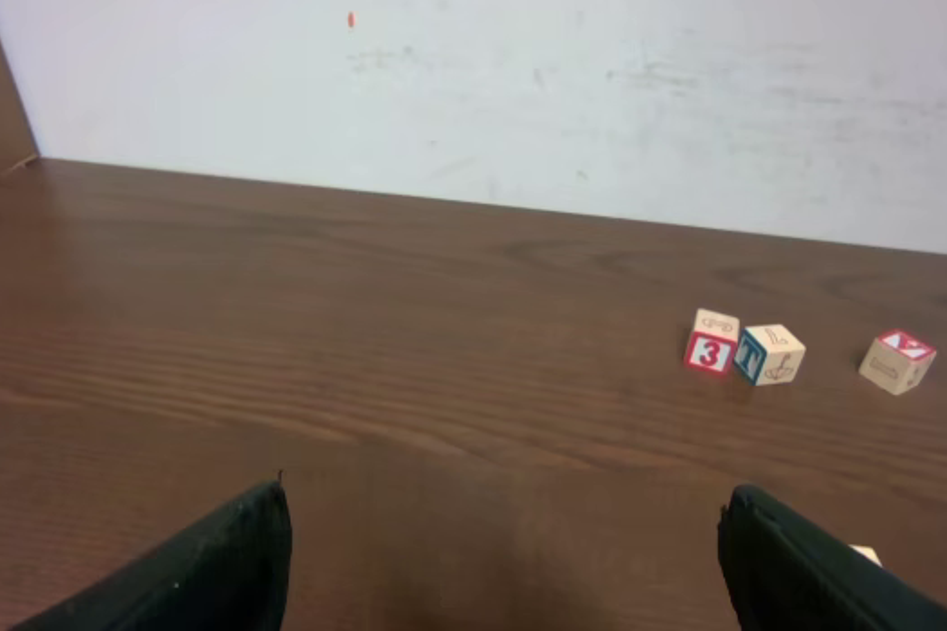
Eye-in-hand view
fingers to the red-faced cube near (713, 339) forward along the gripper's axis: 0.266 m
the blue-sided block fingertip range: 0.333 m
hand lateral shift for the red-faced cube near (713, 339): Right by 0.136 m
